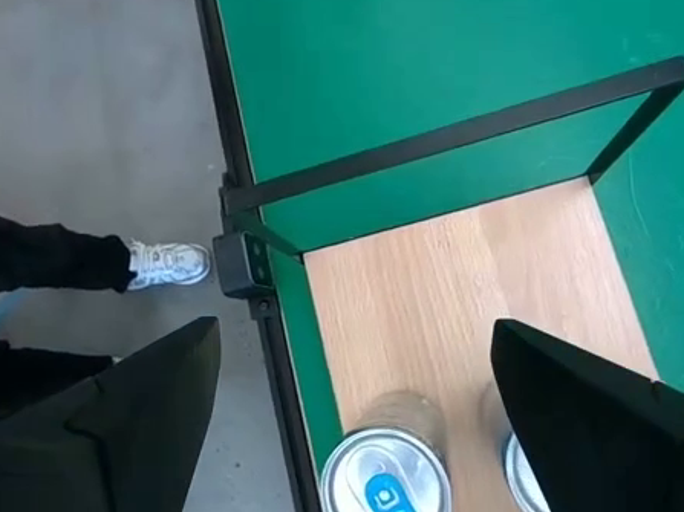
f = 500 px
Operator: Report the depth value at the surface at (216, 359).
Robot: 101 millimeters
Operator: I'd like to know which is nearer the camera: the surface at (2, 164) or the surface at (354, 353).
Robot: the surface at (354, 353)
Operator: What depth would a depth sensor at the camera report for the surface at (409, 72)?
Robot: 407 millimeters
